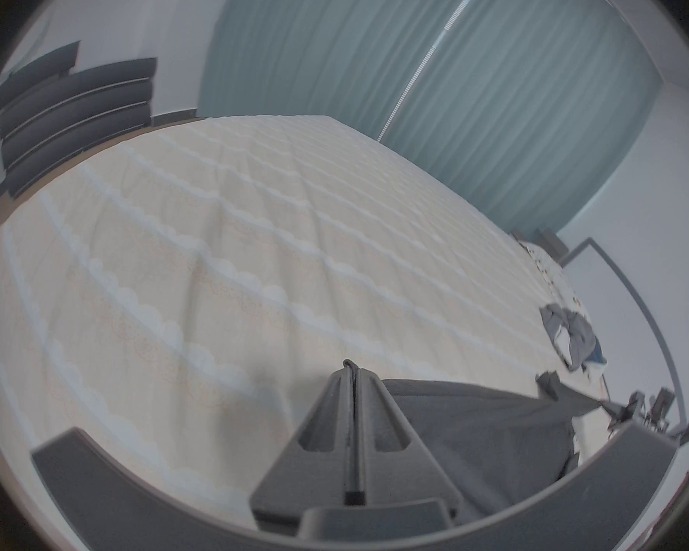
> Is the spot at (187, 387) more remote from the camera than the spot at (466, 157)?
A. No
B. Yes
A
> How far is the spot at (395, 299) to the spot at (347, 164)?
A. 29.0 centimetres
B. 41.4 centimetres
B
> Could you estimate how far the spot at (440, 226) is from the camera?
A. 89.2 centimetres
B. 49.6 centimetres
B
> is the spot at (500, 345) nearer to camera compared to the spot at (347, 164)
A. No
B. Yes
B
> Looking at this photo, is the spot at (401, 91) or the spot at (395, 299) farther from where the picture was taken?
A. the spot at (401, 91)
B. the spot at (395, 299)
A
